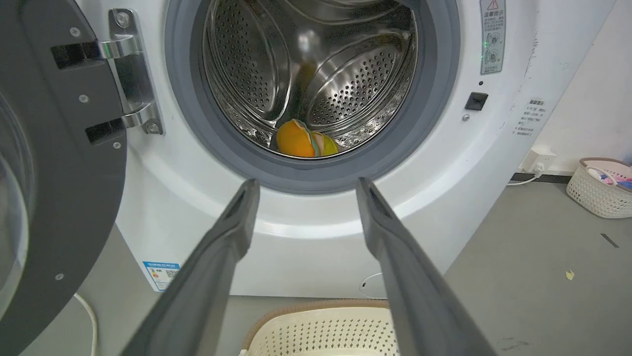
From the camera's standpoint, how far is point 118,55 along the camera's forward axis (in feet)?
0.779

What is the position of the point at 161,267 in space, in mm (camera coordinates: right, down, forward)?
(-293, 186, 458)

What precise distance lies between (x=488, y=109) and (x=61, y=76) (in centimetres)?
45.8

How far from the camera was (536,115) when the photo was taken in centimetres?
29.0

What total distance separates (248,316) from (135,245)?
269 mm

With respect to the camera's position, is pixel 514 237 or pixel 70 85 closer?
pixel 70 85

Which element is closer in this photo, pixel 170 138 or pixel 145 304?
pixel 170 138

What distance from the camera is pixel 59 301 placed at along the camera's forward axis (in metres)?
0.254

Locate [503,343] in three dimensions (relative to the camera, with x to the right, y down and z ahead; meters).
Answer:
(0.422, 0.381, 0.506)

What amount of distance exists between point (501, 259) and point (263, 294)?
68.8 cm

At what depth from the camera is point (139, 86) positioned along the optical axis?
0.278 metres

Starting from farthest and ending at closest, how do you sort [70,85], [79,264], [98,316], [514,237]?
[514,237] → [98,316] → [79,264] → [70,85]

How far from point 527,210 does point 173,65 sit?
1.167 meters

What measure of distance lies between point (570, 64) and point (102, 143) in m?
0.520

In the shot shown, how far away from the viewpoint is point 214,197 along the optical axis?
1.255 feet

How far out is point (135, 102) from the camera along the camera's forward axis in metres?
0.286

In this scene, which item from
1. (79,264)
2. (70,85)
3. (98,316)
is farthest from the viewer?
(98,316)

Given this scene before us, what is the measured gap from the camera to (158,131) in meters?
0.313

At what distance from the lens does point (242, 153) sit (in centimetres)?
36.6

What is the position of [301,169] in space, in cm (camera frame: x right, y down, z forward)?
(-2.0, -0.3, 41.4)

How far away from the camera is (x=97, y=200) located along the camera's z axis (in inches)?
10.21

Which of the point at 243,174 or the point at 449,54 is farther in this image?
the point at 243,174

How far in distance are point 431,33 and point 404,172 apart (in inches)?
7.30
